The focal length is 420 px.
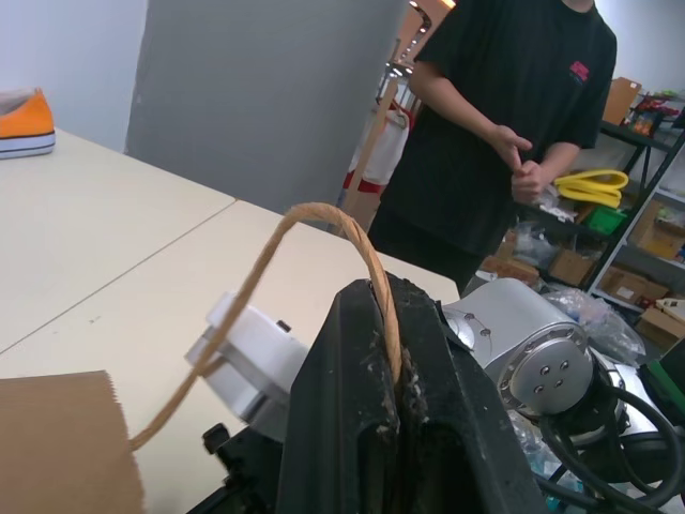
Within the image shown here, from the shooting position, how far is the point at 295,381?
6.9cm

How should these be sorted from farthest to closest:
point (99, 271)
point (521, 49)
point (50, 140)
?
point (521, 49) > point (50, 140) > point (99, 271)

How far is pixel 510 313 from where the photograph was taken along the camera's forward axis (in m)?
0.214

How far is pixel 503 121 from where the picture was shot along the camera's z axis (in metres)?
0.952

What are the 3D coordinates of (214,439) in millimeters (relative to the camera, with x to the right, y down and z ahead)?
(-56, 79, 184)

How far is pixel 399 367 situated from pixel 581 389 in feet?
0.685

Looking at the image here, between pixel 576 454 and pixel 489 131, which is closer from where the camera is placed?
pixel 576 454

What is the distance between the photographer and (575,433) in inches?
9.19

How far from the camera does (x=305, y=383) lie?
0.219ft

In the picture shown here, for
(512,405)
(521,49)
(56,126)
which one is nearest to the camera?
(512,405)

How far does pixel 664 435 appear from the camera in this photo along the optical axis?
204 mm

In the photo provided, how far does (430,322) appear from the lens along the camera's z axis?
71mm

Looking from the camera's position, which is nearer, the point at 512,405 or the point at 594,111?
the point at 512,405

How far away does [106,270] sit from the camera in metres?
0.390

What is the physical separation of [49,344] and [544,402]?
0.318 m

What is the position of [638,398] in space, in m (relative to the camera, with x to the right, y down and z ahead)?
(0.153, 0.073, 0.217)

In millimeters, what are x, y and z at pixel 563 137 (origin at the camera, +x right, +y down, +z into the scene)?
(539, -296, 1025)

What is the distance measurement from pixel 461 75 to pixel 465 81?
0.054 ft

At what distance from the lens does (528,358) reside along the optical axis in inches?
7.98

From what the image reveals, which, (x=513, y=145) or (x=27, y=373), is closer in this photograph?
(x=27, y=373)

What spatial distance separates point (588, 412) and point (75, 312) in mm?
361

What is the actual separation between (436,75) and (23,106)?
78.0cm

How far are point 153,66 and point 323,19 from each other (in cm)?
37.2
